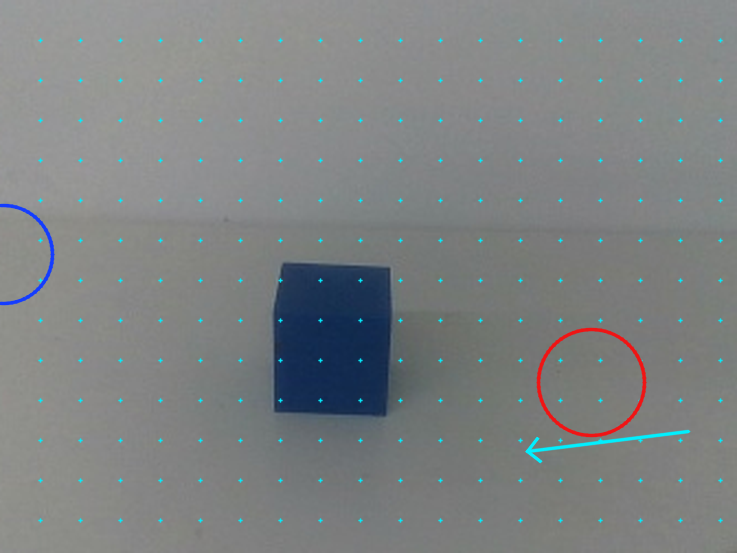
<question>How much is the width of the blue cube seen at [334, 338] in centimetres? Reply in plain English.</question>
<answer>Best guess: 5.0 cm.</answer>
